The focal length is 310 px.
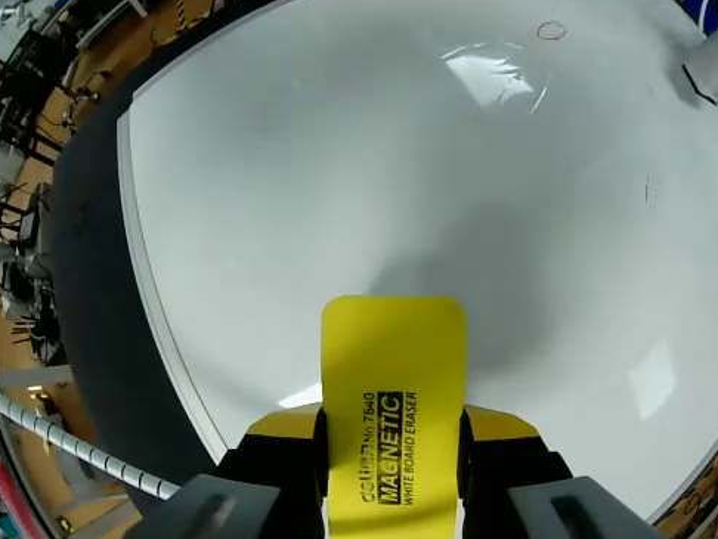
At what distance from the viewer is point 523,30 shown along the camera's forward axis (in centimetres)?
17.3

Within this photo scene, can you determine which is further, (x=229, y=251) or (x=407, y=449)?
(x=229, y=251)

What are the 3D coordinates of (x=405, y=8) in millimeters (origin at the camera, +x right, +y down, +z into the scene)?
(31, -216, 188)

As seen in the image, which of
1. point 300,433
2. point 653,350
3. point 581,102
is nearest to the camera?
point 300,433

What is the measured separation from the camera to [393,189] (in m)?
0.17

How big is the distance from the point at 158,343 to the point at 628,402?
1.024 ft

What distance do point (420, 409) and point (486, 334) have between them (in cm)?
8.0

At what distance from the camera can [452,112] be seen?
0.553 ft

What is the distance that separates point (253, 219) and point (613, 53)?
0.34 meters

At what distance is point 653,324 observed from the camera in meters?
0.13

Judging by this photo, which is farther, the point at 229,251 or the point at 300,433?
the point at 229,251

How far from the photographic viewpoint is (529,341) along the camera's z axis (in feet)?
0.48

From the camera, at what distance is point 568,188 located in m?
0.15

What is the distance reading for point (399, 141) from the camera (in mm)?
170

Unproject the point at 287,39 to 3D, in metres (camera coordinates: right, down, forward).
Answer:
(-0.063, -0.184, 0.196)

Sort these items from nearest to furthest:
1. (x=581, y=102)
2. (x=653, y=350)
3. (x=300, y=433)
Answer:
(x=300, y=433) < (x=653, y=350) < (x=581, y=102)

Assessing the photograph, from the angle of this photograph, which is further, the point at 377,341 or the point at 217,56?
the point at 217,56

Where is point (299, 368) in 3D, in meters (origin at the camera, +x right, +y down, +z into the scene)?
(-0.033, 0.053, 0.160)

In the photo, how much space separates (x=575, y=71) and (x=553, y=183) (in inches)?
4.61

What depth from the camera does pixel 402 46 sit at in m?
0.18

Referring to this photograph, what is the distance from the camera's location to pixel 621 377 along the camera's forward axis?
0.13 m

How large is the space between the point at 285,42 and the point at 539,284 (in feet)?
0.83

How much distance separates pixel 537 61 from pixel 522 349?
0.683 ft
